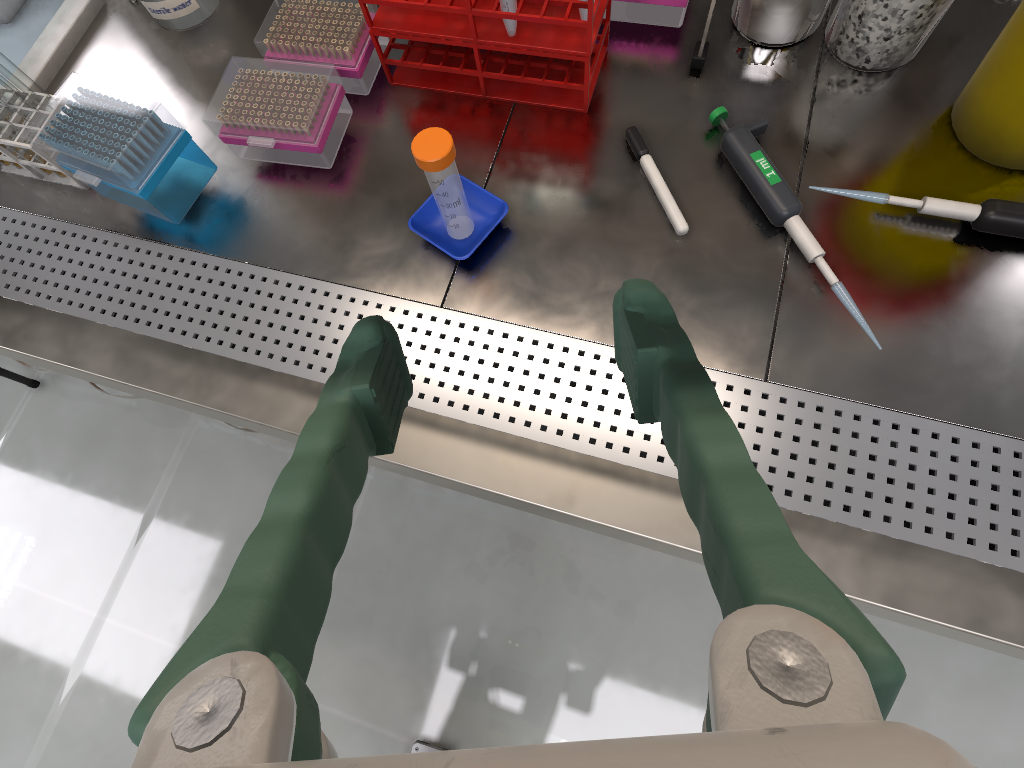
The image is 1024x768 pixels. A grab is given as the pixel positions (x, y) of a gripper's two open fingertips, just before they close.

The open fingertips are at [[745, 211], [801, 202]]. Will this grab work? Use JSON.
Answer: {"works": true}

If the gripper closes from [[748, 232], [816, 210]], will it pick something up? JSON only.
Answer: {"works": true}

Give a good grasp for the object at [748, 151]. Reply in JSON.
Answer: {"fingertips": [[742, 220], [810, 203]]}

